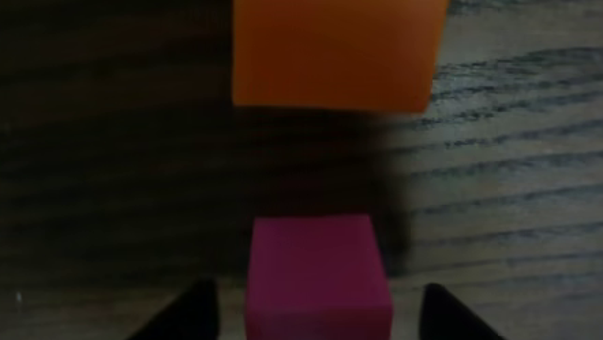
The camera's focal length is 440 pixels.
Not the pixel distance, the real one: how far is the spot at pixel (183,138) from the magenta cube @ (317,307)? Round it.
~4 centimetres
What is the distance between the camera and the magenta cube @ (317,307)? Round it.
~8 centimetres
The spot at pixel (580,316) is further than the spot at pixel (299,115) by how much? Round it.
~3 centimetres
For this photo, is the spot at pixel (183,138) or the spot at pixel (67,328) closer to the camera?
the spot at pixel (183,138)
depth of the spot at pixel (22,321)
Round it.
~11 centimetres
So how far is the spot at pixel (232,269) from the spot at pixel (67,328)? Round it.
~5 centimetres
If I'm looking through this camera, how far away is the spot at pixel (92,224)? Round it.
~10 centimetres
